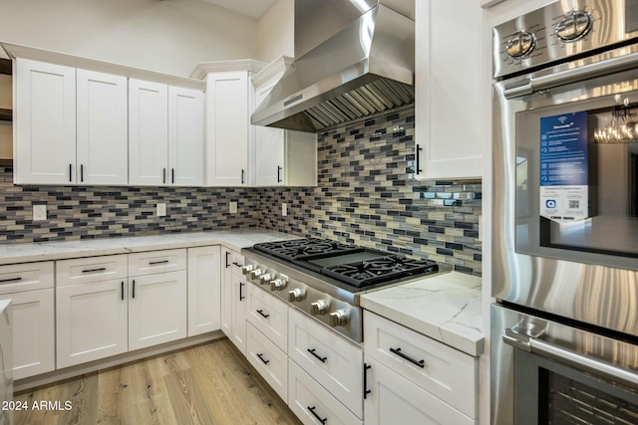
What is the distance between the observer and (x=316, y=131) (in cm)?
273

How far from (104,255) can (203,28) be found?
7.91ft

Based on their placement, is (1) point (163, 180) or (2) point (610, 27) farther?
(1) point (163, 180)

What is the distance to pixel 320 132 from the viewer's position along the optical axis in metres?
2.70

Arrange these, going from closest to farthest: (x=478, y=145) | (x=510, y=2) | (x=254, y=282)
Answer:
(x=510, y=2) < (x=478, y=145) < (x=254, y=282)

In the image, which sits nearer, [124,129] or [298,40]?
[298,40]

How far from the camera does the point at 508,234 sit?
0.87m

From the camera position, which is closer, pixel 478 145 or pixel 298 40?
pixel 478 145

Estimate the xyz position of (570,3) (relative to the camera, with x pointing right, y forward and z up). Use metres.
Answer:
(0.57, 0.74, 0.48)

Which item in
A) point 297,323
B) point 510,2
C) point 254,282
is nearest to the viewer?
point 510,2

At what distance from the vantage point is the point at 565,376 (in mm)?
782

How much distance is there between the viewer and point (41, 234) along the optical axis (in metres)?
2.67

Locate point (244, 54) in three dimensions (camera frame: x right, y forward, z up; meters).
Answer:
(-0.82, 3.57, 1.74)

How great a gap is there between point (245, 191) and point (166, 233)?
911 mm

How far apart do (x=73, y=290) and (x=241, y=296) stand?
115cm

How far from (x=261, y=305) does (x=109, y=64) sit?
2.25 meters

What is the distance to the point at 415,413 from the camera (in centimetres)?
112

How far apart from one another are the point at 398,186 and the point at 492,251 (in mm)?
1096

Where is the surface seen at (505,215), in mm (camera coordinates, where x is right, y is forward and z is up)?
(503, 876, -8)

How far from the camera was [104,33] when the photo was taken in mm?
2857

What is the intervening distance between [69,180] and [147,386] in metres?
1.64

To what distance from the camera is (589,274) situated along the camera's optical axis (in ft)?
2.38

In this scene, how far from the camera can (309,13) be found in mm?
2178
